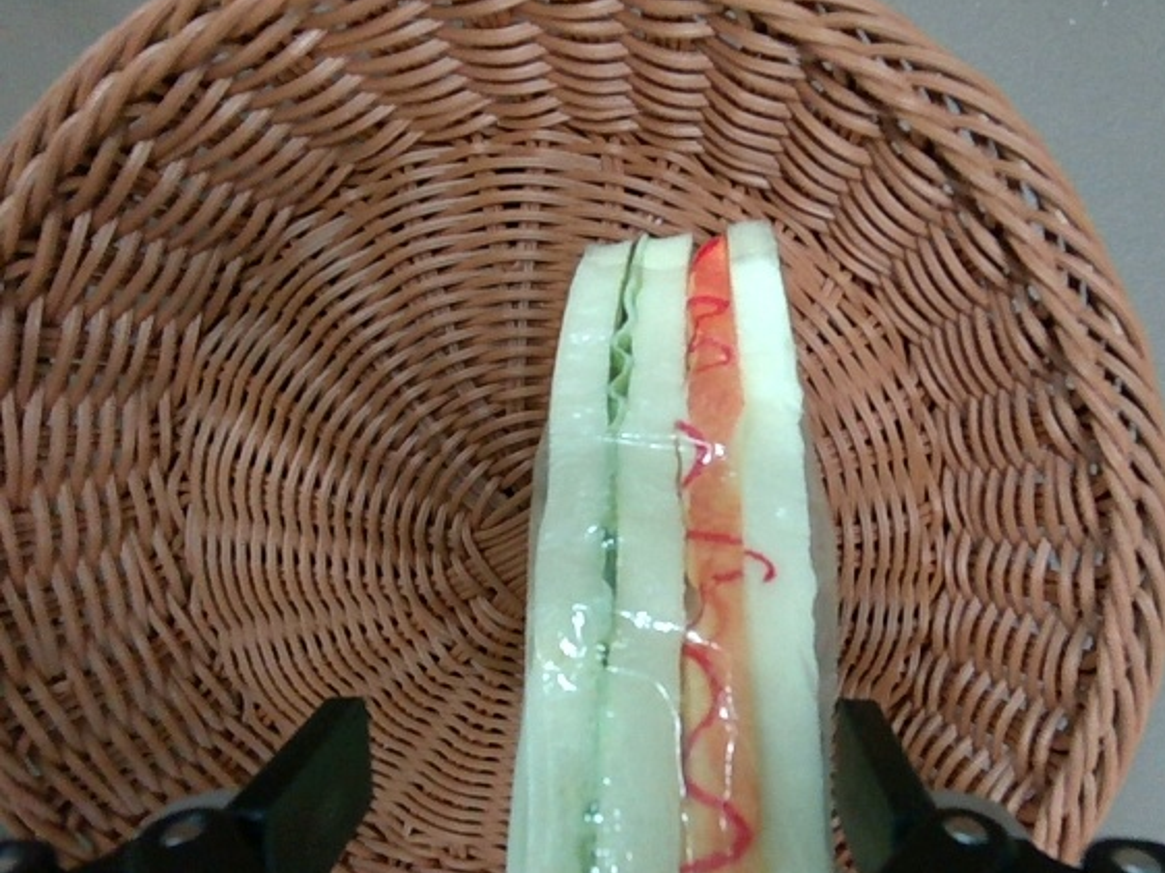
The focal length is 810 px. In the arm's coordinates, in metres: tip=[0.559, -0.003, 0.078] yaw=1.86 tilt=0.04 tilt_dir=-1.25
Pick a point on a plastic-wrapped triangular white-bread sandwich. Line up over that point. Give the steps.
Plastic-wrapped triangular white-bread sandwich: pixel (674, 610)
Where the gripper would land: (609, 712)
Error right in the picture ≈ 0.014 m
Error up in the picture ≈ 0.031 m
Picture right, in the arm's axes = (cos(yaw), sin(yaw)) = (cos(1.86), sin(1.86)) = (-0.285, 0.958)
Picture up, in the arm's axes = (-sin(yaw), cos(yaw)) = (-0.958, -0.285)
Move = error right · picture right + error up · picture up = 0.014 · (-0.285, 0.958) + 0.031 · (-0.958, -0.285) = (-0.034, 0.005) m
New position = tip + move = (0.559, -0.003) + (-0.034, 0.005) = (0.525, 0.002) m
Length of the move = √((-0.034)² + 0.005²) = 0.034 m
Already lined up (within 0.02 m)? 0.034 ≥ 0.02, so no
